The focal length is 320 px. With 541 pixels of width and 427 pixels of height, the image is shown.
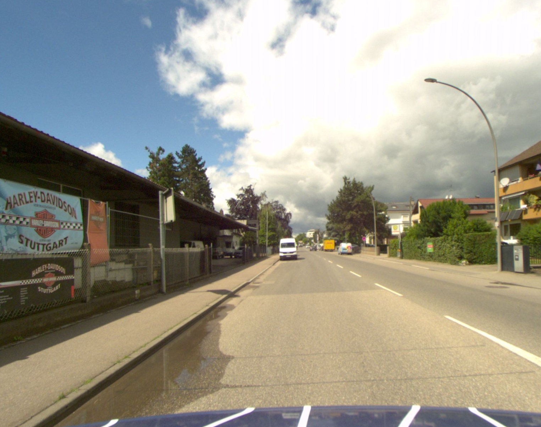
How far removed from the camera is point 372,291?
1040cm

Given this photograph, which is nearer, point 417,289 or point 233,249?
point 417,289

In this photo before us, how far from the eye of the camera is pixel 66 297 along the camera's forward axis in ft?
21.3

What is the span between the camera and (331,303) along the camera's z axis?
8.73 meters

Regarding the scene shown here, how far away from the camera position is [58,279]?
6429 millimetres

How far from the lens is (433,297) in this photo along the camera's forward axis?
884 cm

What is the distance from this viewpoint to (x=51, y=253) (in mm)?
7814

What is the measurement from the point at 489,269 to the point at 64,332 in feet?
61.4

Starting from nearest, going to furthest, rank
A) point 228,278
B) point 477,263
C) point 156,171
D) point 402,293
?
point 402,293 → point 228,278 → point 477,263 → point 156,171

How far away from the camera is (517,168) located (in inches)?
1180

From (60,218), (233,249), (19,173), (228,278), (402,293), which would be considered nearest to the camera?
(60,218)

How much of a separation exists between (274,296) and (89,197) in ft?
34.5

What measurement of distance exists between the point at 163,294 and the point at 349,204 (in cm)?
4630

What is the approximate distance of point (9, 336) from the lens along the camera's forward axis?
5.32 m

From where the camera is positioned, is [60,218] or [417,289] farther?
[417,289]

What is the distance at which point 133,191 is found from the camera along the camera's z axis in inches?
658

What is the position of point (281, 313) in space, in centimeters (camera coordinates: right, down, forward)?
(34, 260, 814)

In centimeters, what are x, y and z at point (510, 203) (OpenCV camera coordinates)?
(2478, -108, 3058)

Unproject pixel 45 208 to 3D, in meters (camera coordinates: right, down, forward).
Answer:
(-4.83, -0.04, 7.74)

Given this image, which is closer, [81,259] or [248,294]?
[81,259]

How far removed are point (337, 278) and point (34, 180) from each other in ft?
42.0

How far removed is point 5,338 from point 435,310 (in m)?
8.16

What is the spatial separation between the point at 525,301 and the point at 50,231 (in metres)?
12.0
